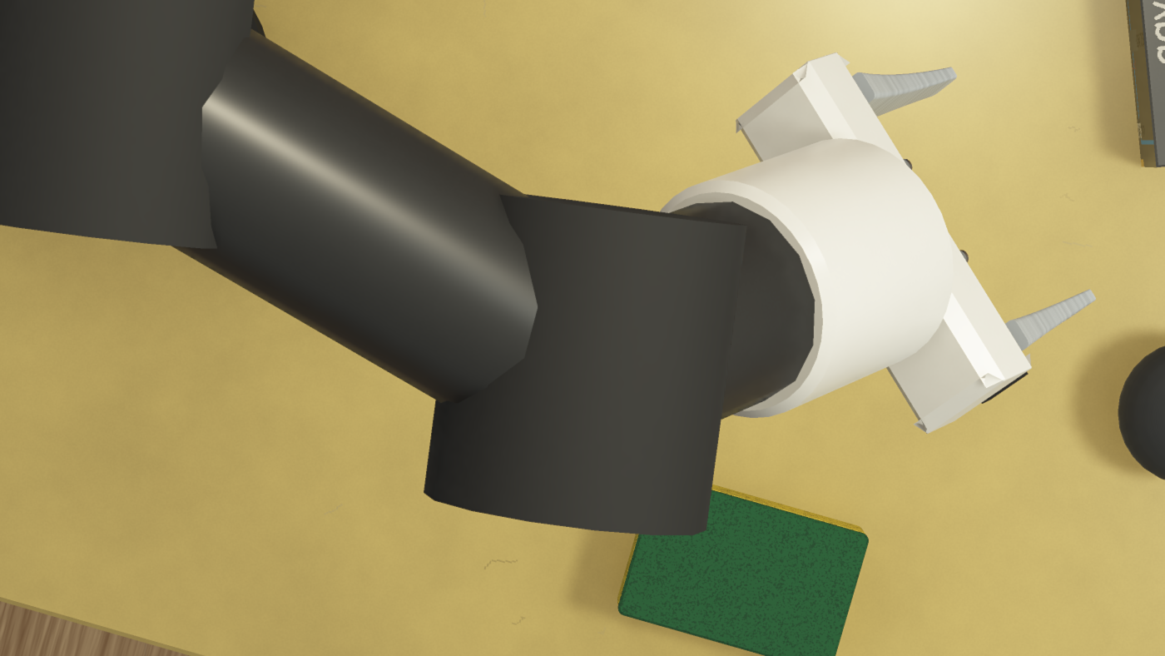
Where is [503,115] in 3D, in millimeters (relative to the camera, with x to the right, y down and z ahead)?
(-32, -85, 1431)

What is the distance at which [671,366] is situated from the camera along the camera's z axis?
0.984m

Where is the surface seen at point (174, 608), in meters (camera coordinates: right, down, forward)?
(-0.164, 0.113, 1.442)

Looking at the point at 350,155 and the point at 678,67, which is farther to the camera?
the point at 678,67

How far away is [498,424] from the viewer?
0.984m

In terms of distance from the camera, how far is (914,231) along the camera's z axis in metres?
1.082

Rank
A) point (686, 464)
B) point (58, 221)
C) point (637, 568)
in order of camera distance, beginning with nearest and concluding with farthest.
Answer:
point (58, 221)
point (686, 464)
point (637, 568)

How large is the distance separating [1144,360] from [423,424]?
11.32 inches

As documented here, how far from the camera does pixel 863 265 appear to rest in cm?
106.0

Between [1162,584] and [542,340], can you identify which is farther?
[1162,584]

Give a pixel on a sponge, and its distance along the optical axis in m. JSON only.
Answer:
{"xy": [750, 577], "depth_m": 1.407}

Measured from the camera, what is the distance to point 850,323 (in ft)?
3.465

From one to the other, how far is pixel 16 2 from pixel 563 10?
0.515 m

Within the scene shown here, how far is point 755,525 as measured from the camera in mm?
1406

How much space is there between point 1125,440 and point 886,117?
15.9 cm

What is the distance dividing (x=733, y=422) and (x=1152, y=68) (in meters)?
0.217

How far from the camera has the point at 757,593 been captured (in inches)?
55.42

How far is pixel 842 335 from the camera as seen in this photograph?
105.4cm
